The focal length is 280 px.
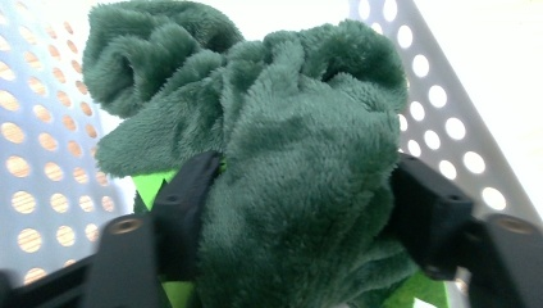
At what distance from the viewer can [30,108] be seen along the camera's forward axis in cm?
11.7

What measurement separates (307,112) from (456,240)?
0.158 feet

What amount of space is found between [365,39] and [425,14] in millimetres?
23

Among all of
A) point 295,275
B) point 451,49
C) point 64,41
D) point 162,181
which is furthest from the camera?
point 451,49

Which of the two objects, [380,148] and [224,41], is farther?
[224,41]

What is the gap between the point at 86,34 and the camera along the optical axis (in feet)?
0.596

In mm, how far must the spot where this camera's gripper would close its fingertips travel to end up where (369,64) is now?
53

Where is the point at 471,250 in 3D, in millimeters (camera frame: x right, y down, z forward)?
(46, 22, 63)

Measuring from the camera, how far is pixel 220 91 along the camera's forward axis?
0.100m

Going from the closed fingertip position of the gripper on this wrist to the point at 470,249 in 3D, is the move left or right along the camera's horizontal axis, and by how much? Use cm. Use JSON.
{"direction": "right", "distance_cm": 3.6}

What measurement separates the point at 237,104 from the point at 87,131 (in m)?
0.109

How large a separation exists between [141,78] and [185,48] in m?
0.021

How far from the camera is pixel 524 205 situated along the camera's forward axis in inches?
3.55

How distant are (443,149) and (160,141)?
114 millimetres

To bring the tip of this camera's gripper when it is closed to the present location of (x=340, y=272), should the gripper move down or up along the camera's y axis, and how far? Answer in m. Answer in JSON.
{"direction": "down", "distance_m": 0.021}

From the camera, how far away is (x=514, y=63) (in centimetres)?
17.5

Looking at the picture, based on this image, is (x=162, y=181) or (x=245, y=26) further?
(x=245, y=26)

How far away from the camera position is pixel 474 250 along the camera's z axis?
6.2cm

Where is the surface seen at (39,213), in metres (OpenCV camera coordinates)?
(-0.087, 0.023, 0.103)

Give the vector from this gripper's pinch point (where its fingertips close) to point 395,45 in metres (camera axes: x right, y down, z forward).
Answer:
(0.045, -0.055, 0.011)

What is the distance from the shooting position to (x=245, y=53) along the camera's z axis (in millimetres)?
92

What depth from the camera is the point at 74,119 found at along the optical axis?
14.2cm

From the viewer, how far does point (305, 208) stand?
58 millimetres

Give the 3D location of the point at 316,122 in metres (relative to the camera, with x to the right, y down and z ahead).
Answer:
(0.011, -0.007, 0.064)

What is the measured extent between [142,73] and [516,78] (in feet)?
0.706

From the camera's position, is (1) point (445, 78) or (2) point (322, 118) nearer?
(2) point (322, 118)

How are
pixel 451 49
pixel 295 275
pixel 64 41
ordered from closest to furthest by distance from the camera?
pixel 295 275
pixel 64 41
pixel 451 49
